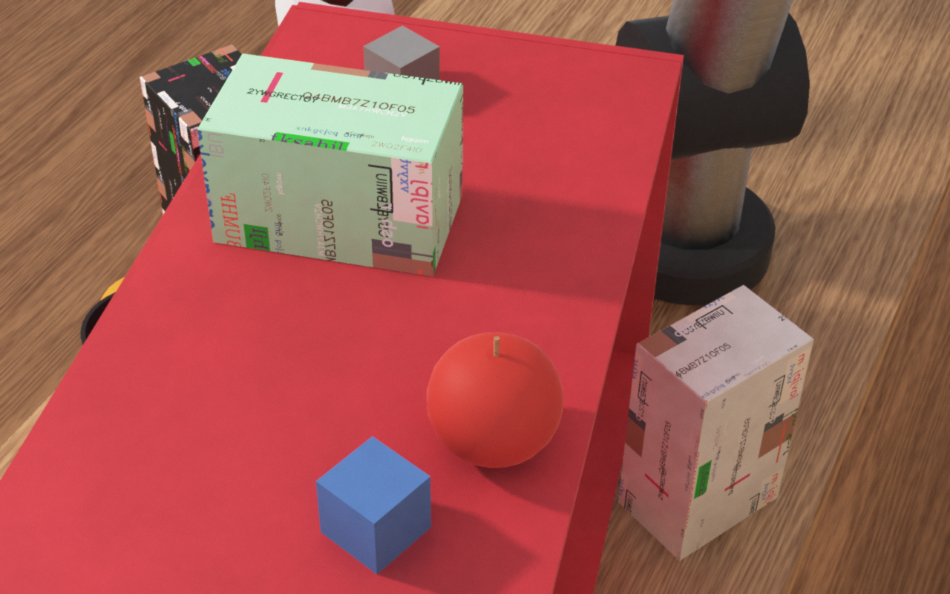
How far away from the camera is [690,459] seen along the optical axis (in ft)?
3.006

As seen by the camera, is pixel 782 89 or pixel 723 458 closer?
pixel 723 458

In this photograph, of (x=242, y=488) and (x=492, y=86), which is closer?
(x=242, y=488)

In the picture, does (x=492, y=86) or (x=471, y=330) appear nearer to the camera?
(x=471, y=330)

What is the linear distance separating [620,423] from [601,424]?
0.043ft

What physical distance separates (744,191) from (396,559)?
0.579 metres

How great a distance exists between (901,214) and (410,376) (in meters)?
0.646

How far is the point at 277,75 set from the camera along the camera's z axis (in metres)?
0.785

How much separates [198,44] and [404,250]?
85.43 inches

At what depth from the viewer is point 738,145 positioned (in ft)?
3.557

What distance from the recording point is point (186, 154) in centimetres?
102.3

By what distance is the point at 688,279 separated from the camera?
1.135 meters

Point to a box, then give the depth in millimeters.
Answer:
[334,162], 746 millimeters

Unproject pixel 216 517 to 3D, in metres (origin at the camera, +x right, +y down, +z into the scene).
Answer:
(-0.114, 0.098, 0.666)

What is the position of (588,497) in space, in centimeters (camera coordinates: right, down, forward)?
(7.6, 13.4, 100.7)

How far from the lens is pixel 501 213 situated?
82.3cm

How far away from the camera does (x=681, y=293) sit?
1.146 meters

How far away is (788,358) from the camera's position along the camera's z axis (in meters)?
0.910
